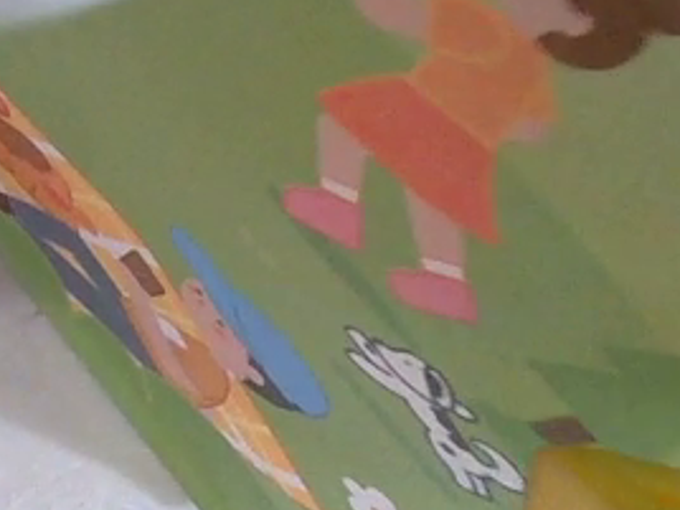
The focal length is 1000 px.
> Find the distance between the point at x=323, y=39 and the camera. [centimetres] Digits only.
9.2
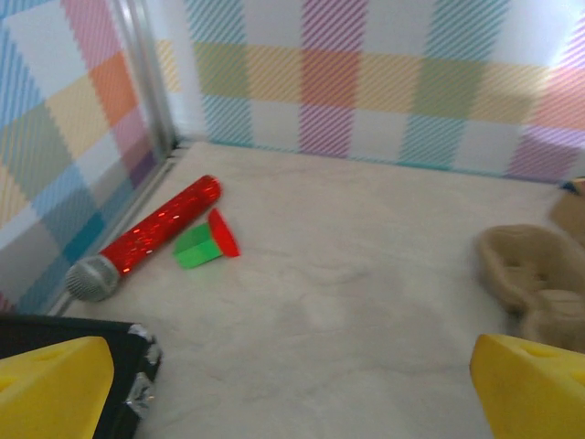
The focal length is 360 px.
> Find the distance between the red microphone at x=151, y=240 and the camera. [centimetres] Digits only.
43.6
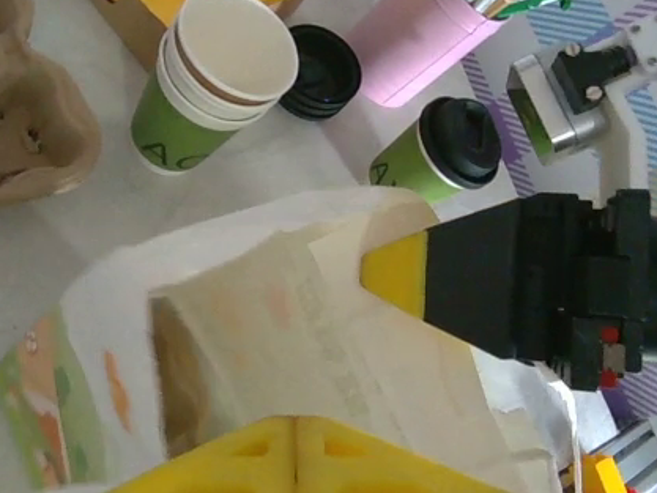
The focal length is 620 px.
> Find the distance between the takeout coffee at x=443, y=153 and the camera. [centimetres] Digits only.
53.5
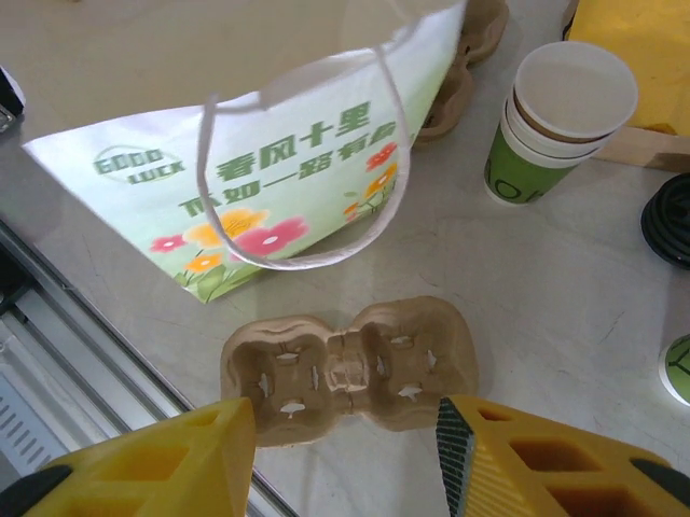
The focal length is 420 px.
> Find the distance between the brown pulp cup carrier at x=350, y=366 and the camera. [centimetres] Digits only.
35.0
